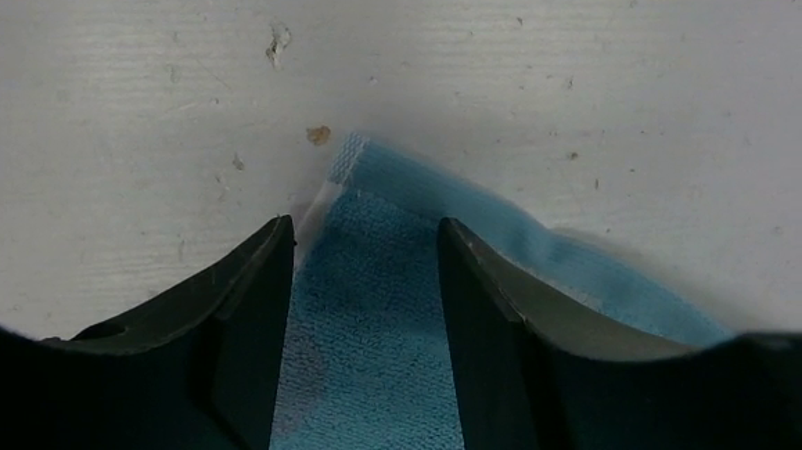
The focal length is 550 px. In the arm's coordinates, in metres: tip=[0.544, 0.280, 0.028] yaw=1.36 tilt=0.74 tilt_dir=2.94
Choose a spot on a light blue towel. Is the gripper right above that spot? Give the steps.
Light blue towel: pixel (366, 411)
Going straight down, the gripper lands at: (365, 225)
Offset right in the image ≈ 0.000 m
Offset up in the image ≈ -0.060 m
Image right, in the arm's axes = (cos(yaw), sin(yaw)) = (cos(1.36), sin(1.36)) = (0.209, 0.978)
Image up, in the arm's axes = (-sin(yaw), cos(yaw)) = (-0.978, 0.209)
Move = offset right × image right + offset up × image up = 0.000 × (0.209, 0.978) + (-0.060) × (-0.978, 0.209) = (0.059, -0.013) m
Target = tip + move = (0.544, 0.280) + (0.059, -0.013) = (0.603, 0.267) m
Distance to move = √(0.059² + (-0.013)²) = 0.060 m
Lined up (within 0.02 m)? 0.060 ≥ 0.02, so no
